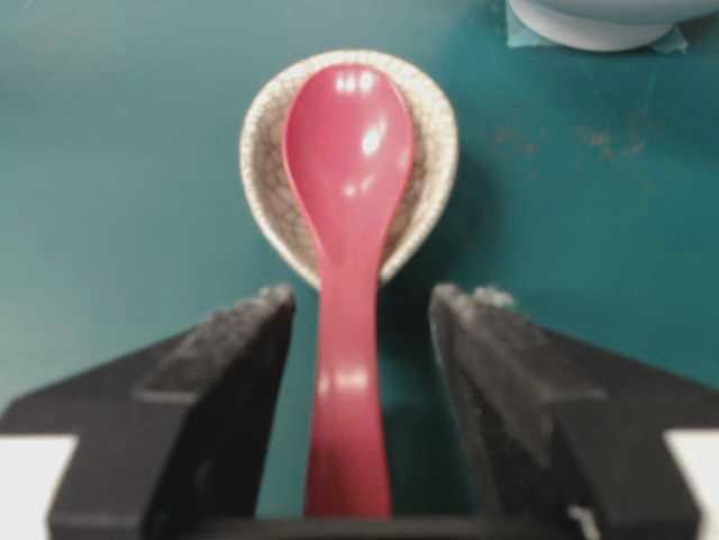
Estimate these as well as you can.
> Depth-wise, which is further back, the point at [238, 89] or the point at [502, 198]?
point at [238, 89]
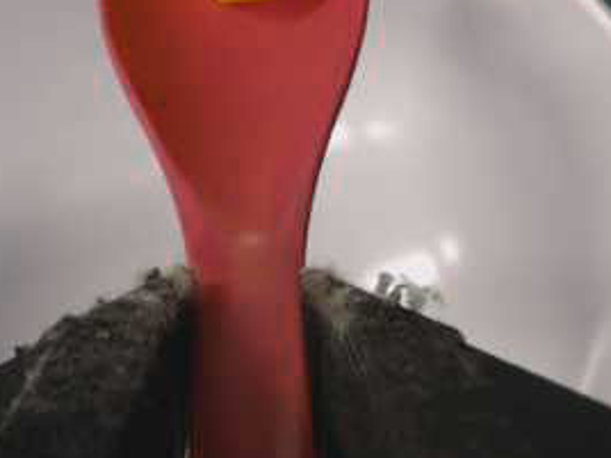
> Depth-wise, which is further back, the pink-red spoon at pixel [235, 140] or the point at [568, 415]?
pink-red spoon at pixel [235, 140]
